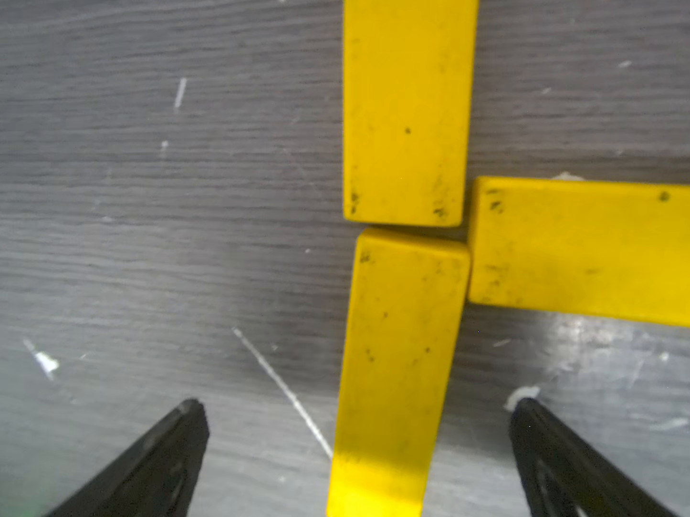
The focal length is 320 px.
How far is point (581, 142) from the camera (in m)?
0.08
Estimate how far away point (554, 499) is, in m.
0.07
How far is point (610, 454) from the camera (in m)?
0.09
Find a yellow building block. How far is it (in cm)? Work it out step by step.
Position in the image: (409, 284)
Opposite edges: (342, 377), (445, 391)
Size in the image = √((445 - 342)² + (391 - 377)²) = 104 px
True size ≈ 2.8 cm
Distance from the camera = focal length · true size / size in the image = 320 · 2.8 / 104 = 8.6 cm
